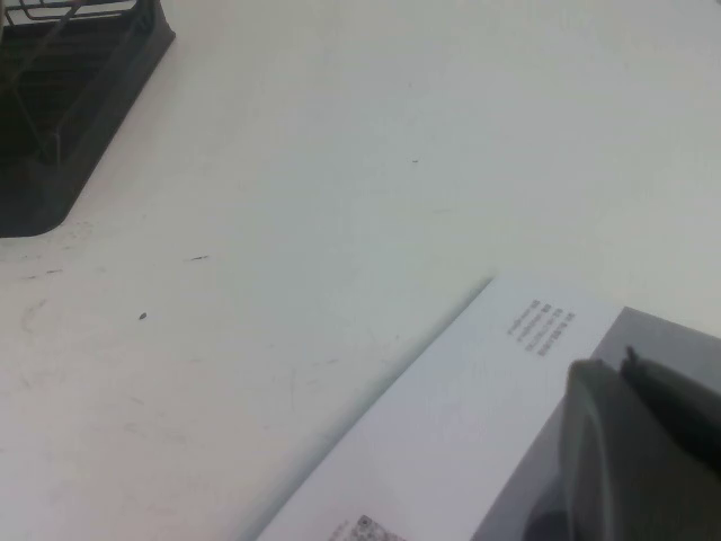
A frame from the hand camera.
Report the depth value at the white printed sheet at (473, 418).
roughly 0.263 metres
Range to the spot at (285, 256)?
roughly 0.362 metres
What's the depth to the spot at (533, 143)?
roughly 0.416 metres
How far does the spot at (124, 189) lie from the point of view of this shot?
roughly 0.433 metres
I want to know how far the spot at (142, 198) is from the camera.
roughly 0.422 metres
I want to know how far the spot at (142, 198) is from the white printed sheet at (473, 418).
roughly 0.259 metres
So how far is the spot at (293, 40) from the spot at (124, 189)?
roughly 0.231 metres
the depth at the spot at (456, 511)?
roughly 0.233 metres
